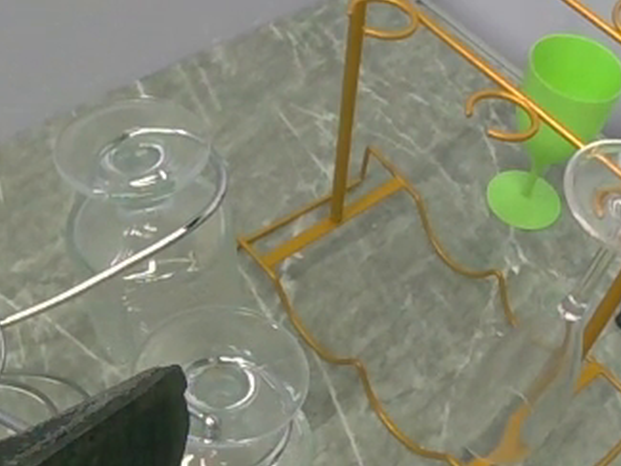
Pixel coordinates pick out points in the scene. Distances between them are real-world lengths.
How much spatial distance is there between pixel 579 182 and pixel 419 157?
474 millimetres

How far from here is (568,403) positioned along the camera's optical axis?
0.638 meters

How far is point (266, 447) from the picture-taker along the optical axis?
25.7 cm

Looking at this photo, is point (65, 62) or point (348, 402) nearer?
point (348, 402)

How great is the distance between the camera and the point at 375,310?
0.698 m

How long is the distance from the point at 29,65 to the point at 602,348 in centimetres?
54.9

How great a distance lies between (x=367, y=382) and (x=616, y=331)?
0.763 feet

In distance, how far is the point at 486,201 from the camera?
30.84 inches

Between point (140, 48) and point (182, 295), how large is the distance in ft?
1.718

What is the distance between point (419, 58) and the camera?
2.972 ft

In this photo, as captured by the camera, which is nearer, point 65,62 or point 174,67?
point 65,62

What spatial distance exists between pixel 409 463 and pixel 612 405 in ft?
0.599

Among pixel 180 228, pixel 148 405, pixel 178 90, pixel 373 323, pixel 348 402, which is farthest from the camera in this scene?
pixel 178 90

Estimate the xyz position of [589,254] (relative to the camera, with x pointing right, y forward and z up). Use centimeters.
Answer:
(26.4, 75.1, -2.0)

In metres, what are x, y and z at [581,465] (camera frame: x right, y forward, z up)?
(0.213, 0.616, -0.183)

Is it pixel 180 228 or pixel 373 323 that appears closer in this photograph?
pixel 180 228

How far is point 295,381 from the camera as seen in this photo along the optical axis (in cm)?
27.7

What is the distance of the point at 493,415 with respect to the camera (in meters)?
0.635

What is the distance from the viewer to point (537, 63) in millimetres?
675

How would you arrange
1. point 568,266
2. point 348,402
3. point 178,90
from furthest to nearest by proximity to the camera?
point 178,90, point 568,266, point 348,402

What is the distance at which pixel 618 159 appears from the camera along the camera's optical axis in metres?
0.354

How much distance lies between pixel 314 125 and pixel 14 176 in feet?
0.884

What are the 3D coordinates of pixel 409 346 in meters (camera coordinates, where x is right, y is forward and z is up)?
(0.083, 0.678, -0.094)
